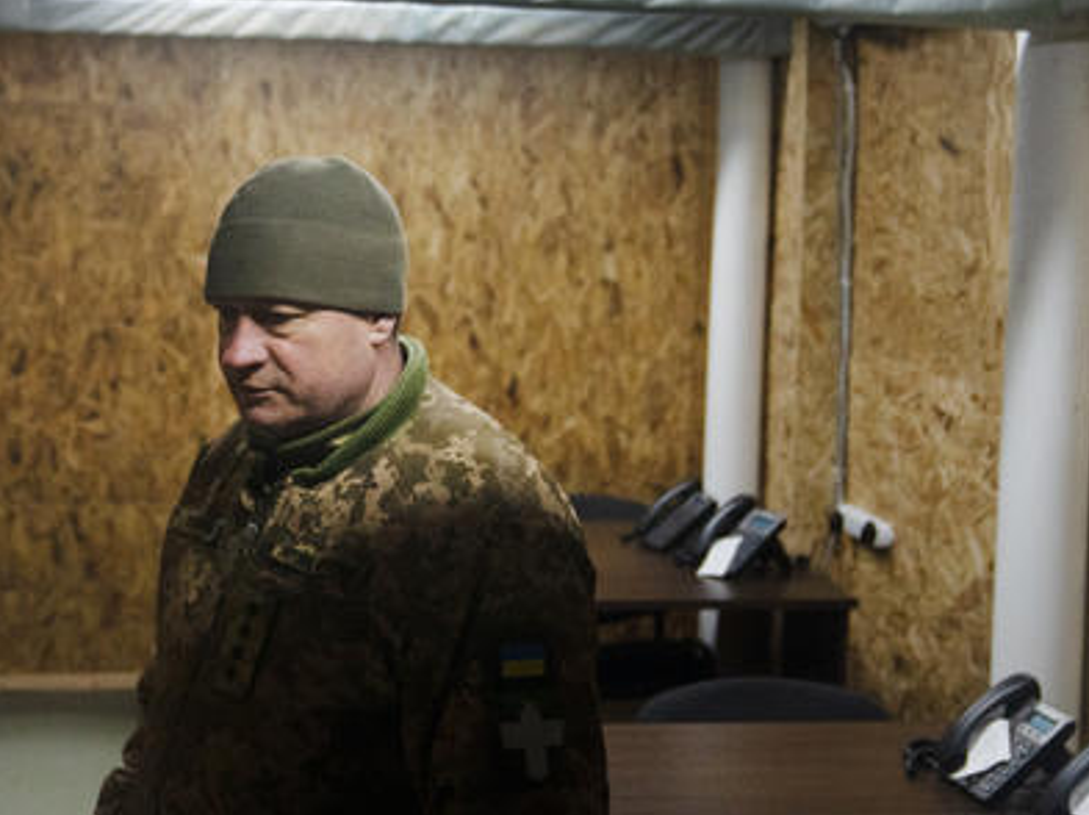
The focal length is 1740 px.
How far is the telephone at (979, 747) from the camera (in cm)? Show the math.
Edge pixels: (908, 775), (1037, 679)
Physical span parallel to the image plane ≈ 32.6 cm
Span in pixels = √((1037 − 908)² + (775 − 679)²) = 161 px
Depth = focal length × physical span ÷ span in pixels = 1740 × 32.6 ÷ 161 = 352.3 cm
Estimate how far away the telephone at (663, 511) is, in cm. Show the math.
Edge pixels: (637, 545), (701, 482)
Physical span parallel to the image plane ≈ 30.9 cm
Span in pixels = √((701 − 637)² + (545 − 482)²) = 90 px
Depth = focal length × physical span ÷ span in pixels = 1740 × 30.9 ÷ 90 = 597.4 cm
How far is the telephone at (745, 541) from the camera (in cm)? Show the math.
Edge pixels: (700, 580), (781, 515)
Physical span parallel to the image plane ≈ 32.7 cm
Span in pixels = √((781 − 700)² + (580 − 515)²) = 104 px
Depth = focal length × physical span ÷ span in pixels = 1740 × 32.7 ÷ 104 = 547.1 cm
